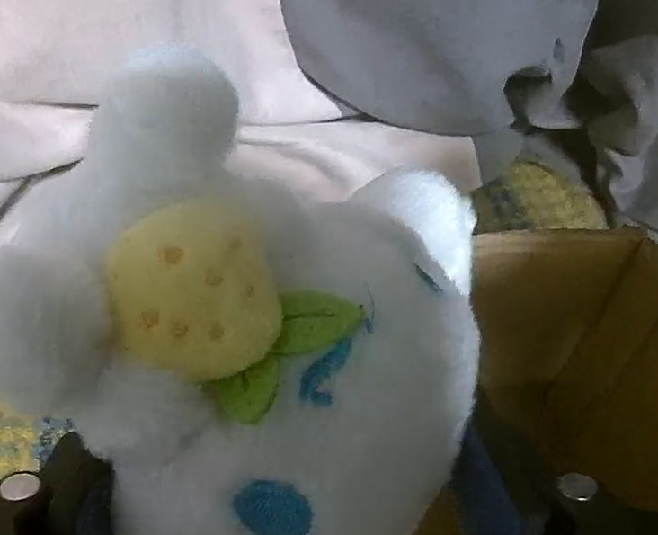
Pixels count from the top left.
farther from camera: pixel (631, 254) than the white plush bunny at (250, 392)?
Yes

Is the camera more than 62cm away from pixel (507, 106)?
No

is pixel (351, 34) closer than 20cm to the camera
No

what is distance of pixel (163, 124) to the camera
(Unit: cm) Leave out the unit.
8

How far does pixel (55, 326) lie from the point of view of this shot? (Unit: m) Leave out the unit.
0.07

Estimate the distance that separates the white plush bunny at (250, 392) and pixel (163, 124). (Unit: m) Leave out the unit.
0.04

